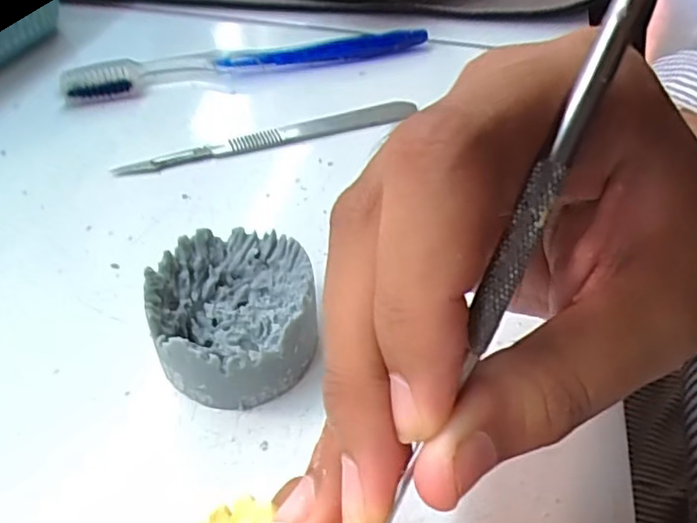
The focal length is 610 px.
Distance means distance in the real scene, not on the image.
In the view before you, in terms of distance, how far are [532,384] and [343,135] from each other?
0.204 metres

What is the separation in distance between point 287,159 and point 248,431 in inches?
5.24

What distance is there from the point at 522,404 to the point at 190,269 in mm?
129

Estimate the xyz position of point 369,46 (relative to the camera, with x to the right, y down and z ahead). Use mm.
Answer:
(11, -115, 329)

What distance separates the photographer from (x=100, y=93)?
295 millimetres

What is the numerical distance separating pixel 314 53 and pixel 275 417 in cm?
21.0

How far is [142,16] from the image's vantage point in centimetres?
37.9

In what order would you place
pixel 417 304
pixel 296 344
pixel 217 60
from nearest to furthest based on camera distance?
pixel 417 304
pixel 296 344
pixel 217 60

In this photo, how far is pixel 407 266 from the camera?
0.086m

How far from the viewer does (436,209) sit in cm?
8.3

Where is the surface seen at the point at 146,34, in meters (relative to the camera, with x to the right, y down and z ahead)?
(-0.129, -0.145, 0.392)

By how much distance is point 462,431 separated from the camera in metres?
0.090

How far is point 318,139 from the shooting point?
27.8 centimetres

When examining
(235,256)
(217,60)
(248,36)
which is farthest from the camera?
(248,36)

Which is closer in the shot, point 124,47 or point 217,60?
point 217,60

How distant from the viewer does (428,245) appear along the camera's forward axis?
0.276ft

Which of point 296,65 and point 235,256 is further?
point 296,65

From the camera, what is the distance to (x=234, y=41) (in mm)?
386

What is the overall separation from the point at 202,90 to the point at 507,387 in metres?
0.268

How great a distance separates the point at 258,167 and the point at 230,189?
0.72 inches

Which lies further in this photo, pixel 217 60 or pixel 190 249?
pixel 217 60

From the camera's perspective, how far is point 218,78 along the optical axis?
0.317 metres

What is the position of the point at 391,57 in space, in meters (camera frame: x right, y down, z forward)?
(0.023, -0.112, 0.335)
